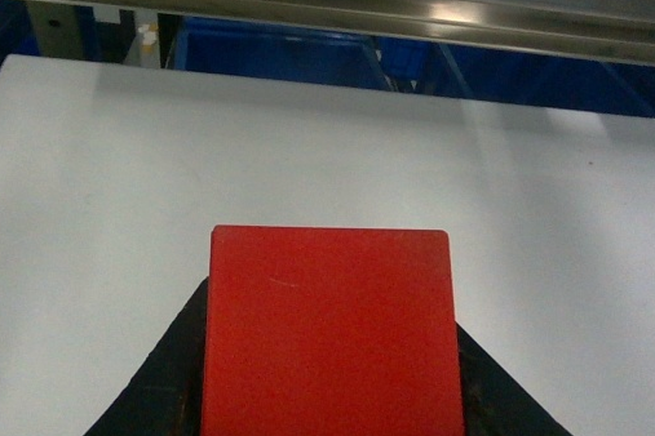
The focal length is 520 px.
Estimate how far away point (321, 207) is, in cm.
37.0
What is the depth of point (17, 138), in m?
0.381
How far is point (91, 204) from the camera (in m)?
0.353
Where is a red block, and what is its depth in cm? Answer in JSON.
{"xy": [333, 383], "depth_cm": 7.0}
